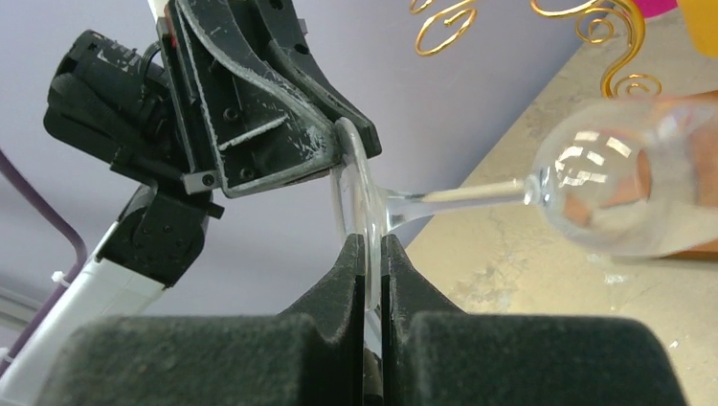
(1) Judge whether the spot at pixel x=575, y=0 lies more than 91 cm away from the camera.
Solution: No.
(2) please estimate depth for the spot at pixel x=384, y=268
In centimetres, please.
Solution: It's about 10.7 cm away.
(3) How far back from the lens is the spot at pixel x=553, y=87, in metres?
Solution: The depth is 0.695 m.
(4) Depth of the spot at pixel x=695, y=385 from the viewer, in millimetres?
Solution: The spot at pixel x=695, y=385 sits about 343 mm away.
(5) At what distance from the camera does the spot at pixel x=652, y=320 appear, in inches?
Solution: It's 15.5 in away.
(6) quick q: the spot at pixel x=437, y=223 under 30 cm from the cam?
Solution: No.
